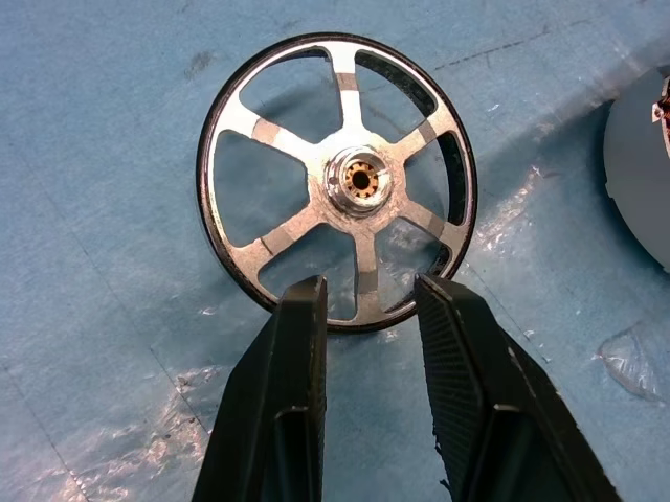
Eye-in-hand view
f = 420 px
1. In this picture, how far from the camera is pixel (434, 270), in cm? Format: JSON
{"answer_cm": 13.4}
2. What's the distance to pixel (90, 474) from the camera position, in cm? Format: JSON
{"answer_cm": 10.9}
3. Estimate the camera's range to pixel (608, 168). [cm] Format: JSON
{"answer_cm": 14.8}
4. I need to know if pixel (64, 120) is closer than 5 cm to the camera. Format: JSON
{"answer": false}
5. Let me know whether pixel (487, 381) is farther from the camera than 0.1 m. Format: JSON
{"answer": false}
